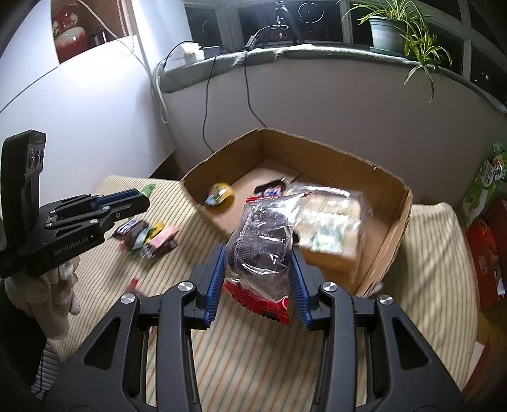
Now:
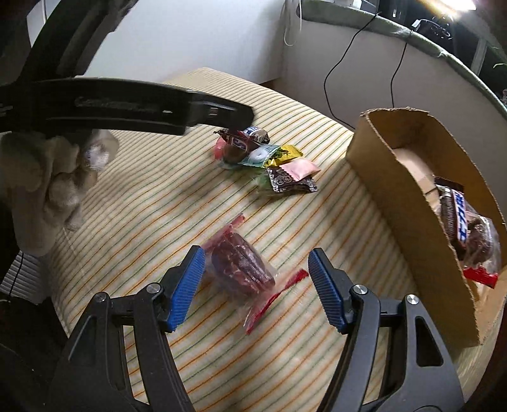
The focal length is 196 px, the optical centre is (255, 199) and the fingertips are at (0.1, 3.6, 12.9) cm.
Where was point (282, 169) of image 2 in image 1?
[151, 242]
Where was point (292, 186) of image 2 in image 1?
[158, 251]
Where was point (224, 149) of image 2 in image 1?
[124, 243]
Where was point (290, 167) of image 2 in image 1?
[156, 239]
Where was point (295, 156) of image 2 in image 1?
[161, 228]
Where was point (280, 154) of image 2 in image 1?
[151, 232]
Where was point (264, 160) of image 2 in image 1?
[142, 241]
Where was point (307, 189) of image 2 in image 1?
[170, 247]
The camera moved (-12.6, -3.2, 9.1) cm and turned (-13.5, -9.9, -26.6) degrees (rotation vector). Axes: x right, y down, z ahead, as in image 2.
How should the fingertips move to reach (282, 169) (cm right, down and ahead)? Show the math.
Match in image 1: (151, 242)
Lens distortion: too large to triangulate
Estimated depth: about 17.0 cm
Right of the camera = (x - centre x) * depth / focal length = (282 - 255) * 17.0 / 196 = 2.3 cm
Down from the camera = (y - centre y) * depth / focal length = (169 - 199) * 17.0 / 196 = -2.6 cm
From the fingertips = (right, down, depth) - fingertips = (2.3, -2.6, 17.0) - (0.1, 3.6, 12.9) = (2.2, -6.2, 4.1) cm
Between the fingers? no
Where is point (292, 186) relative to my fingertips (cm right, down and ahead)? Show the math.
Match in image 1: (158, 251)
Lens distortion: too large to triangulate
Estimated depth: about 16.9 cm
Right of the camera = (x - centre x) * depth / focal length = (292 - 255) * 16.9 / 196 = 3.2 cm
Down from the camera = (y - centre y) * depth / focal length = (186 - 199) * 16.9 / 196 = -1.1 cm
From the fingertips = (right, down, depth) - fingertips = (3.2, -1.1, 16.9) - (0.1, 3.6, 12.9) = (3.1, -4.7, 4.0) cm
Between the fingers? no
